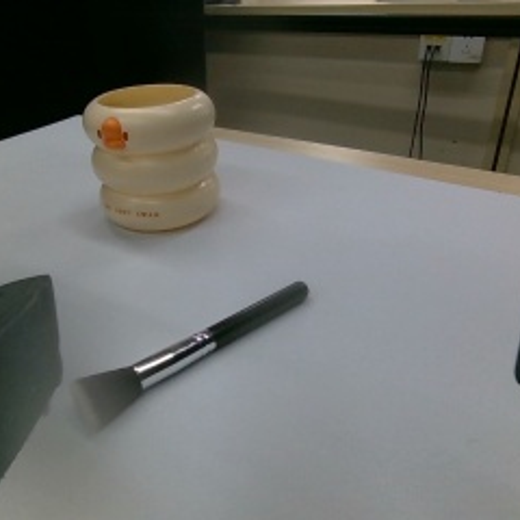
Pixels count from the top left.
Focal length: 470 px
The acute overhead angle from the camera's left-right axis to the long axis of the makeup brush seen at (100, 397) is 38°.
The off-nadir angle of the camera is 58°.
